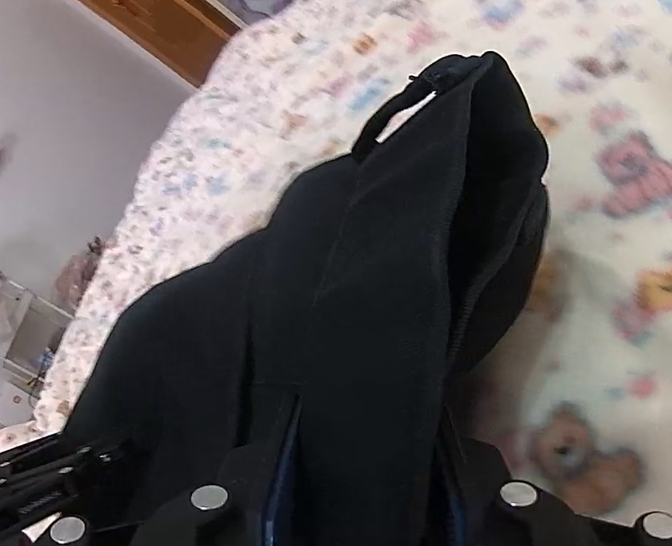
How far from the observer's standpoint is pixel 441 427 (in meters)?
0.097

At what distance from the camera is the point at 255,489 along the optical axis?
0.083 metres

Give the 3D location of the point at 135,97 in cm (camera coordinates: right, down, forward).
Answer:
(-138.3, -119.9, 293.2)

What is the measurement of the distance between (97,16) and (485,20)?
11.637 ft

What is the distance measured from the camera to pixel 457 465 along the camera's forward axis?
0.277ft

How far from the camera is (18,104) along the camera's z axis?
7.484 ft

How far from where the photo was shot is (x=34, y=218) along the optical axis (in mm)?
2251

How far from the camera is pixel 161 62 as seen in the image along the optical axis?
10.179 feet

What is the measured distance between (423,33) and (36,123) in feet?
9.311

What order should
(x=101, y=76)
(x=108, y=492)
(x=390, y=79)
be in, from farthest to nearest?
(x=101, y=76), (x=390, y=79), (x=108, y=492)

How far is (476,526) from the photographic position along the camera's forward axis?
7.0 centimetres

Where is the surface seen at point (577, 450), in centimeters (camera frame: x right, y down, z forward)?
(6.6, 4.9, 11.3)

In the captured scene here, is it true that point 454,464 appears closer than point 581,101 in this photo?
Yes

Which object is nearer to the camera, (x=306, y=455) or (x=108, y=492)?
(x=306, y=455)

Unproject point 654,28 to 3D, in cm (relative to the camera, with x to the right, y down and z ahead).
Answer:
(14.5, -11.5, 16.4)

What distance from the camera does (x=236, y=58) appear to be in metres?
1.087

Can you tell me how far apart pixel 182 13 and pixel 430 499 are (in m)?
2.904

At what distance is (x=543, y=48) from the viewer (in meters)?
0.221

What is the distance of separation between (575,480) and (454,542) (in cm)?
6.2

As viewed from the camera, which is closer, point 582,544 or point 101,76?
point 582,544

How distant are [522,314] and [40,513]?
24.6 centimetres

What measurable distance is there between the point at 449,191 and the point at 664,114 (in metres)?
0.107

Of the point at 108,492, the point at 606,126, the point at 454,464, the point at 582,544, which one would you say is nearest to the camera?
the point at 582,544
